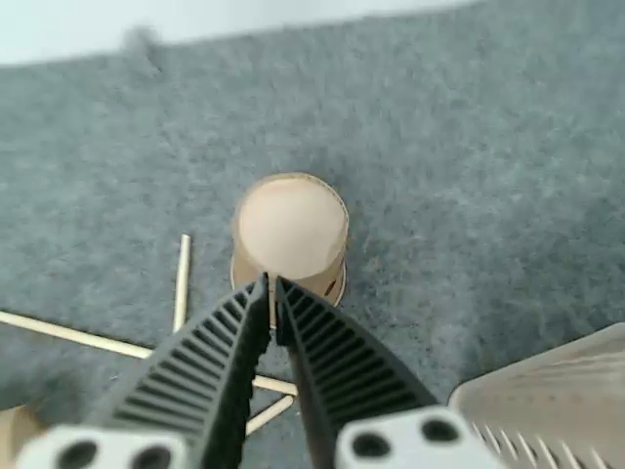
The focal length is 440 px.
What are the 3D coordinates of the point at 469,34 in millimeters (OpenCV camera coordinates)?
(149, -175, 401)

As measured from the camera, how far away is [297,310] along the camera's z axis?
11.7 cm

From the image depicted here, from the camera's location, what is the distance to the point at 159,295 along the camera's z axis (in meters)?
0.309

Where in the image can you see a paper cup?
[291,234]

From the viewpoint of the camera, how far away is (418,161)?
0.339 metres

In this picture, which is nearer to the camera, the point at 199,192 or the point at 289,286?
the point at 289,286

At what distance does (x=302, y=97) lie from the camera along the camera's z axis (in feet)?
1.195

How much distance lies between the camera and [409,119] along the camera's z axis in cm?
35.4

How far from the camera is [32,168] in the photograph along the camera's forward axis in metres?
0.334

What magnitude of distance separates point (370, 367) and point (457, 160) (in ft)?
0.921

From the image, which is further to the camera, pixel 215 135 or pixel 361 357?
pixel 215 135

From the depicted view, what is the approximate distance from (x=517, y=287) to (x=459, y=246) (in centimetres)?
5.1

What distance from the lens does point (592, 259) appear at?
33.2cm

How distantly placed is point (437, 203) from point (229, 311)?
247mm

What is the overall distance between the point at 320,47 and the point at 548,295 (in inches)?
10.45

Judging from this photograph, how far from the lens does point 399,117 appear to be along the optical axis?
13.97 inches

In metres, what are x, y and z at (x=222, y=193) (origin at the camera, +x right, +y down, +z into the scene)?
(-0.062, -0.028, 0.339)
